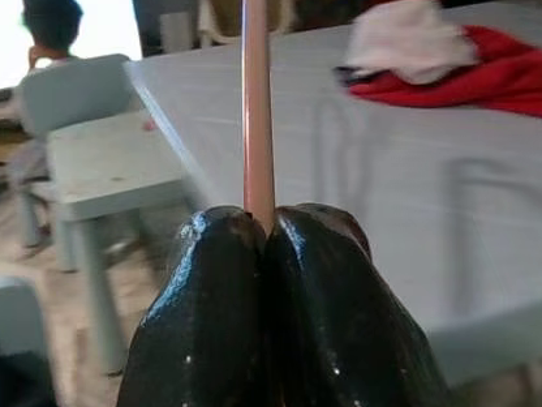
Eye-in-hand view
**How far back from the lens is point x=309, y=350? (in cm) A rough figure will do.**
Roughly 6 centimeters from the viewpoint.

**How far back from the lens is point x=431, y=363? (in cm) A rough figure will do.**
Roughly 6 centimeters from the viewpoint.

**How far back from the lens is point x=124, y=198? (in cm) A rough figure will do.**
Roughly 110 centimeters from the viewpoint.

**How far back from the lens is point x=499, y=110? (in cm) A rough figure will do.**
Roughly 54 centimeters from the viewpoint.

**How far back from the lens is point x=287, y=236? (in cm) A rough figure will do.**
Roughly 8 centimeters from the viewpoint.

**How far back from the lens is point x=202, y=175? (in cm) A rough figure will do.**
Roughly 46 centimeters from the viewpoint.

